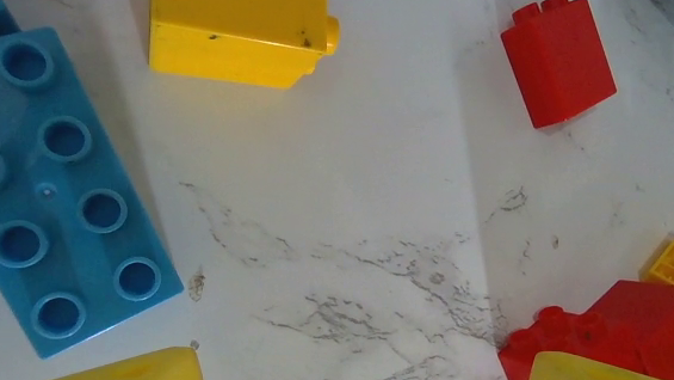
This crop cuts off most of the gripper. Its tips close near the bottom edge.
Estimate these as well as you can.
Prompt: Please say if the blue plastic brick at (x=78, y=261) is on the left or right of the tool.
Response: Left.

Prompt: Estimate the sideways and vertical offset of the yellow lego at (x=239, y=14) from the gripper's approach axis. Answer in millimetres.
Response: 28 mm to the left, 63 mm up.

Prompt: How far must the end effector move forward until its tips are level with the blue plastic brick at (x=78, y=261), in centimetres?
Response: ~1.1 cm.

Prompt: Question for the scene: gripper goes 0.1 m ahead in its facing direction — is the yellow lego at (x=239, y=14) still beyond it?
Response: Nope.

